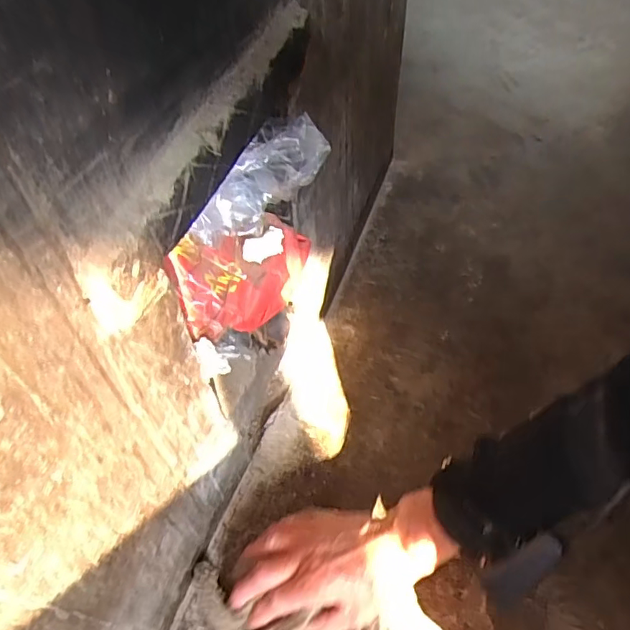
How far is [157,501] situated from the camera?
35.7cm

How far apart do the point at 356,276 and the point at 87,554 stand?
47.6 cm

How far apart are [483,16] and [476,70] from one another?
0.205 m

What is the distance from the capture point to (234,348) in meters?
0.466

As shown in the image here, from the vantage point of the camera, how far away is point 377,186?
0.764 metres

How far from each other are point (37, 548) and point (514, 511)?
1.000ft

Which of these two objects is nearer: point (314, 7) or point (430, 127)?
point (314, 7)

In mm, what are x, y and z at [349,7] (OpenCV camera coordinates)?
(29, -259, 445)

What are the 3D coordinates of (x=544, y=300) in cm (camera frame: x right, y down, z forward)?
(28.7, -1.8, 66.3)

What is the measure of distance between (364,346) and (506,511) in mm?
278

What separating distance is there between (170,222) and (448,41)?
977 mm

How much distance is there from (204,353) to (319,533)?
0.196m

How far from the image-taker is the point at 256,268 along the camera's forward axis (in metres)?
0.413

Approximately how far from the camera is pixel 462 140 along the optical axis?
84.6 centimetres

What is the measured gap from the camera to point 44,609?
10.40 inches

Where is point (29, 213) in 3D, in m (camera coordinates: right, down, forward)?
(-0.102, -0.036, 0.189)

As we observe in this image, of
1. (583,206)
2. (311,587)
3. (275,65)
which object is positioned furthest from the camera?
(583,206)

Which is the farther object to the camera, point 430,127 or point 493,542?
point 430,127

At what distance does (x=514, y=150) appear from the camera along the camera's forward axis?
2.756ft

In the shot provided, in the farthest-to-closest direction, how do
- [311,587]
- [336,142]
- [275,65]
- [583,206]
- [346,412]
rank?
[583,206], [346,412], [336,142], [311,587], [275,65]

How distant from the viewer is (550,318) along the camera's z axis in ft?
2.128

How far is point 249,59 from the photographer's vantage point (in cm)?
29.7

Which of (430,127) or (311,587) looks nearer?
(311,587)
